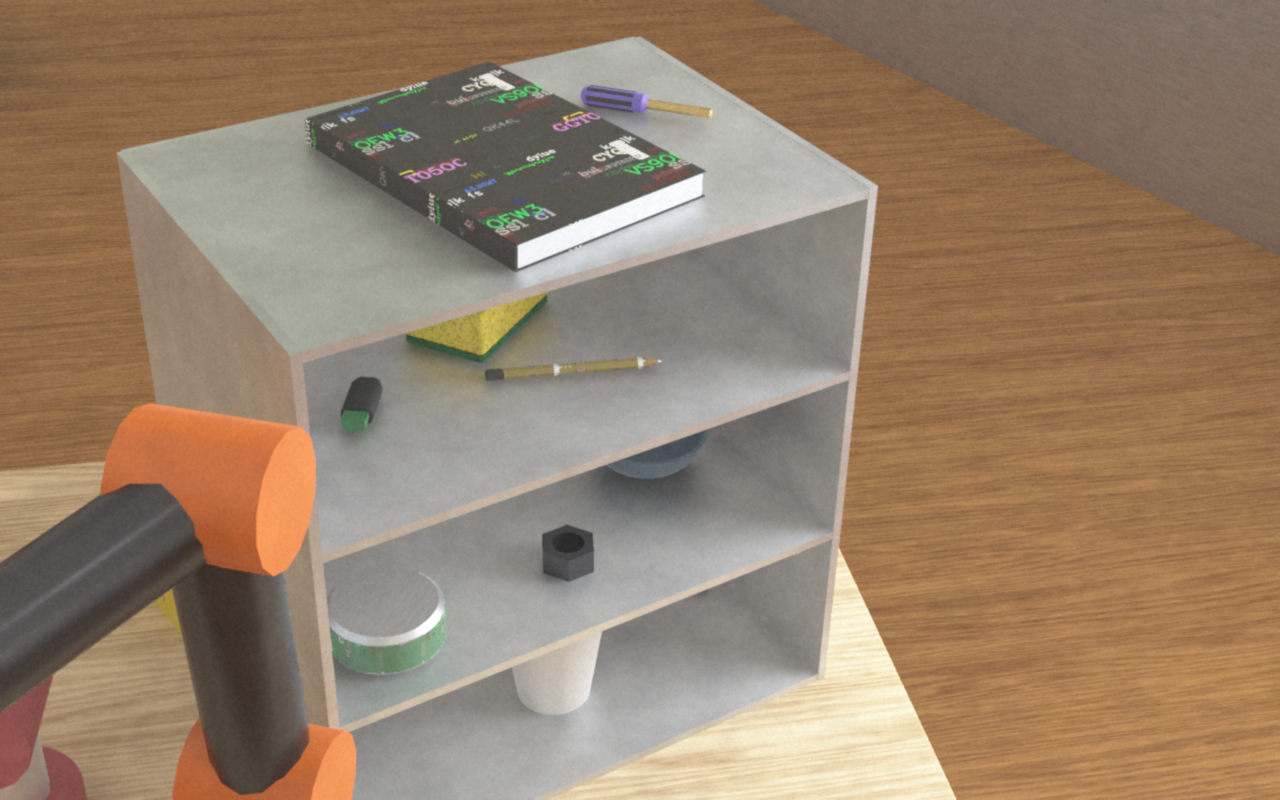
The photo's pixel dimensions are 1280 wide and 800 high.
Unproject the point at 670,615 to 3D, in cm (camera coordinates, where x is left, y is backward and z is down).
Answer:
(-2.6, -151.5, 18.6)

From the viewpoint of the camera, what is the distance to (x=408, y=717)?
1405 millimetres

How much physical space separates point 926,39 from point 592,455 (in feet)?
10.756

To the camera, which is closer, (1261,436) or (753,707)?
(753,707)

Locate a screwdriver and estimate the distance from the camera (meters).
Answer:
(635, 102), 1.293 meters

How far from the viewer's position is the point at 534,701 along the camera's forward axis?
1.405 m

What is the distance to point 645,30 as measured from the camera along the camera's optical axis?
456.1 centimetres

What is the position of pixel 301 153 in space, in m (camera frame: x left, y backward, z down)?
(0.238, -1.234, -0.173)

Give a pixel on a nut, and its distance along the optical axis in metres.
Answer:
(568, 553), 1.312 metres

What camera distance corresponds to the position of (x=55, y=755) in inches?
52.13

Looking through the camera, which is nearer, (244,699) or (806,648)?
(244,699)

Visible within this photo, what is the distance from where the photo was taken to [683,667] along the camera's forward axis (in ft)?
4.792

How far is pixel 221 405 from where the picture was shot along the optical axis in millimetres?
1179

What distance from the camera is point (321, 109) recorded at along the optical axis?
129.6 centimetres

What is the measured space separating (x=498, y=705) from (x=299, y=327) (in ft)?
1.589

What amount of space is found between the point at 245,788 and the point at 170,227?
0.368m

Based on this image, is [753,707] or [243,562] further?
[753,707]

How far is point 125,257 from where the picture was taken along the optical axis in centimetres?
351.0

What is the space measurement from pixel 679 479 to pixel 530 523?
133 millimetres
